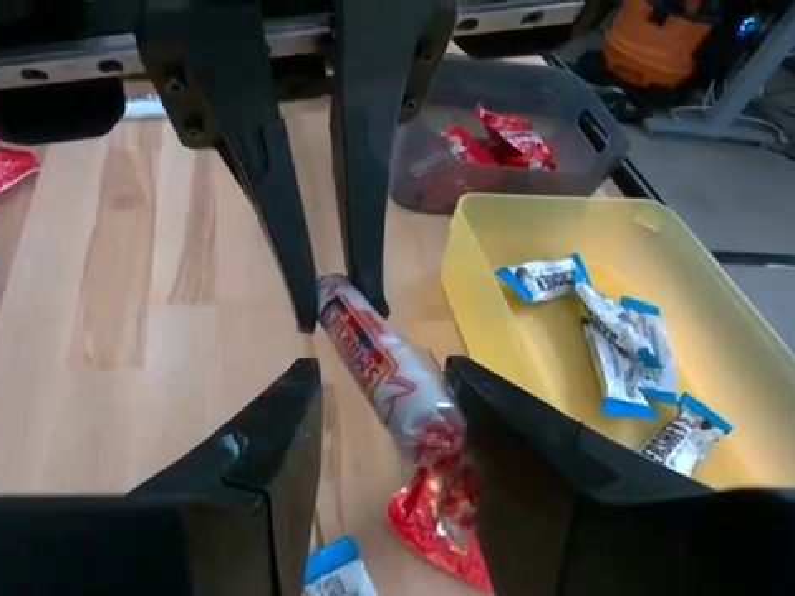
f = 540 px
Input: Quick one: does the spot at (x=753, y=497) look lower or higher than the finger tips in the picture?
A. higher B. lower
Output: B
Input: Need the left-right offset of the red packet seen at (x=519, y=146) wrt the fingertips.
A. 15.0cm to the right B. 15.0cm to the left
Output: A
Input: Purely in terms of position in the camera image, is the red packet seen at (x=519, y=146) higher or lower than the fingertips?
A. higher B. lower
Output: A
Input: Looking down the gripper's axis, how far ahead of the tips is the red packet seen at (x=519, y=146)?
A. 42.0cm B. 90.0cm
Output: A
